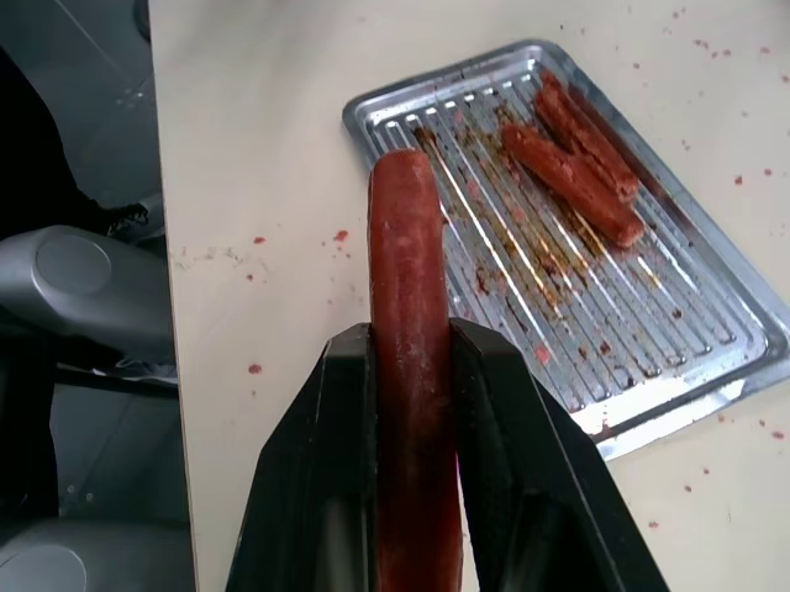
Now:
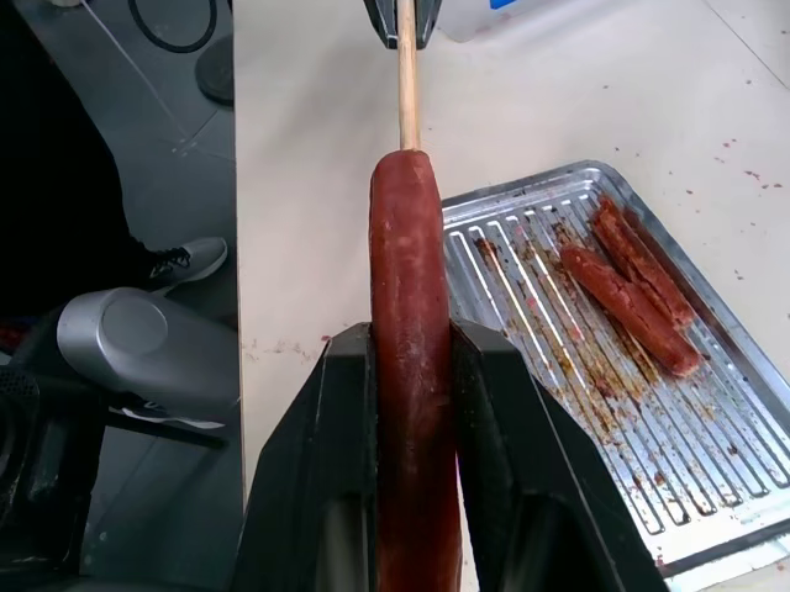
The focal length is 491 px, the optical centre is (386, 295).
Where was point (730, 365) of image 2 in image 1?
[675, 232]
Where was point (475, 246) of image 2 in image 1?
[413, 135]
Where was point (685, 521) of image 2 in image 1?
[630, 384]
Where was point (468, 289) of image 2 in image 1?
hidden
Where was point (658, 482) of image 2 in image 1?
[604, 351]
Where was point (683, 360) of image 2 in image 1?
[627, 229]
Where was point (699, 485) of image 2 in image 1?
[644, 350]
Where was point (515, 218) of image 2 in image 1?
[454, 105]
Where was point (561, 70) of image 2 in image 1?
out of view
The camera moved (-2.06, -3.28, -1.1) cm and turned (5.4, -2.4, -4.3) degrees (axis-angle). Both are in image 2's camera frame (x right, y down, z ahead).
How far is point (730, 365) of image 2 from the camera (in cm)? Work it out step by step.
Same point in image 1: (675, 232)
Lens distortion: small
Without the rotation = (675, 232) rotated by (-5.4, 2.4, 4.3) degrees = (704, 301)
Parallax in y = 301 - 365 = -64 px
Pixels from centre = 301 - 295 = 6 px
Depth = (focal length · move down - pixels from centre · move ahead) / parallax = (491 · (-3.28) - 6 · (-1.1)) / (-64) = (-1610.48 - (-6.6)) / (-64) = -1603.88 / (-64) = 25.1 cm
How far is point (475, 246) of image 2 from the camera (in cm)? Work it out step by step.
Same point in image 1: (413, 135)
Lens distortion: small
Without the rotation = (413, 135) rotated by (-5.4, 2.4, 4.3) degrees = (443, 187)
Parallax in y = 187 - 246 = -59 px
Pixels from centre = 187 - 295 = -108 px
Depth = (focal length · move down - pixels from centre · move ahead) / parallax = (491 · (-3.28) - (-108) · (-1.1)) / (-59) = (-1610.48 - 118.8) / (-59) = -1729.28 / (-59) = 29.3 cm
